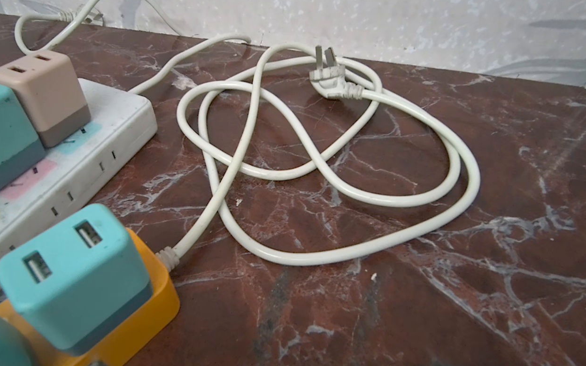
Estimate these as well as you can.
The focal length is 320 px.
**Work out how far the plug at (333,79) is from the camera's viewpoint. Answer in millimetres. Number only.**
312

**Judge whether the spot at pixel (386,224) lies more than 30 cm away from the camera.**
Nope.

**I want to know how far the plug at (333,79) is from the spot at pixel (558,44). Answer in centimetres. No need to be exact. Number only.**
29

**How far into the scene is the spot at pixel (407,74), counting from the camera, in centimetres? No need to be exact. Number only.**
38

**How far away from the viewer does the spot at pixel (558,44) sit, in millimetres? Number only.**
404

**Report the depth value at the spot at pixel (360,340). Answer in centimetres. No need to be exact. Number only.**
17

